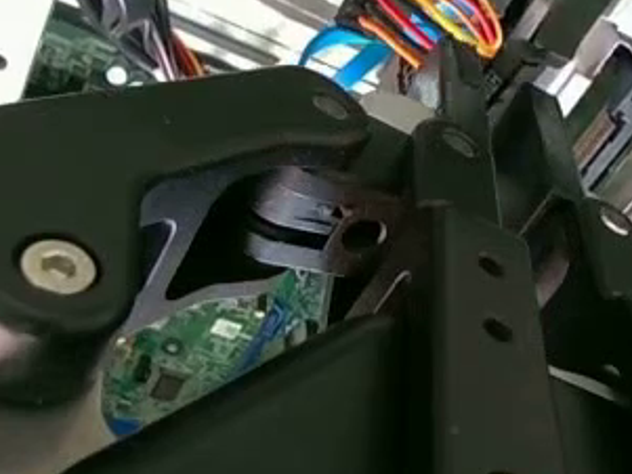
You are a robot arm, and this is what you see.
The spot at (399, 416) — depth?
8.3cm
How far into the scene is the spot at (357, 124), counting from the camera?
12.2cm
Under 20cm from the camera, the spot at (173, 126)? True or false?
true
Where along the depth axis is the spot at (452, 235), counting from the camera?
9.8cm
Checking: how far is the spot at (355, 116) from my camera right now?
12.3cm
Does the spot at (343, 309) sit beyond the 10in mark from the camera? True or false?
false
